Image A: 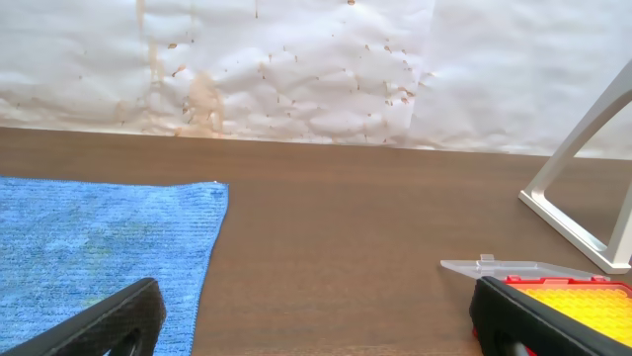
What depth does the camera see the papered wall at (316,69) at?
56.6 centimeters

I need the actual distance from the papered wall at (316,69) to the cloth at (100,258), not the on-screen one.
43.0 centimeters

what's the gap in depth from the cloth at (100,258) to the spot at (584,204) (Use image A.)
20.0 centimeters

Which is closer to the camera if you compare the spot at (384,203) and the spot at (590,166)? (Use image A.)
the spot at (384,203)

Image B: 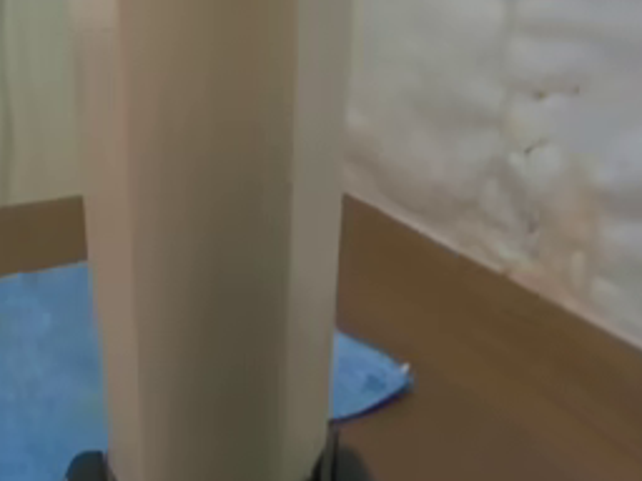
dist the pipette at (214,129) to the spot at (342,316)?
58.9 centimeters

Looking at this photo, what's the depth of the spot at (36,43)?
151.9 centimeters

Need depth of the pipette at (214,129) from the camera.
6.5 centimeters

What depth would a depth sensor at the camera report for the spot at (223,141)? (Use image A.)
59.7 centimeters

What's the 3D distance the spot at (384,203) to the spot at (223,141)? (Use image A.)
31.7 centimeters

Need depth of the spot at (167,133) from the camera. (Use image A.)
59.5 centimeters

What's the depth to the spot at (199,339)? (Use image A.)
25.8 centimeters

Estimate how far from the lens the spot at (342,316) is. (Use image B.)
65.0 centimeters

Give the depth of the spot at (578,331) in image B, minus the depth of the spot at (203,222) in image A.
26.1 centimeters

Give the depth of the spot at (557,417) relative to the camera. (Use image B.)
53.6 centimeters

